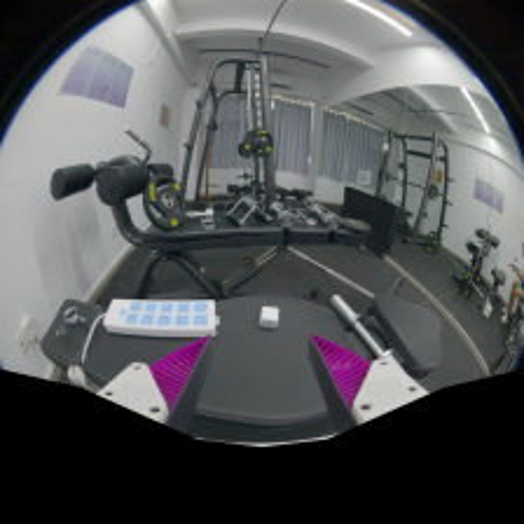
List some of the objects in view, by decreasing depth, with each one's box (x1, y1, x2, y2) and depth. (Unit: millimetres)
- gray curtain: [320, 112, 384, 187], 4257 mm
- gray curtain: [274, 98, 313, 175], 3859 mm
- gray curtain: [211, 96, 250, 168], 3746 mm
- black weight bench: [51, 159, 367, 299], 518 mm
- white charger cube: [260, 306, 278, 328], 476 mm
- white power strip: [103, 299, 218, 337], 400 mm

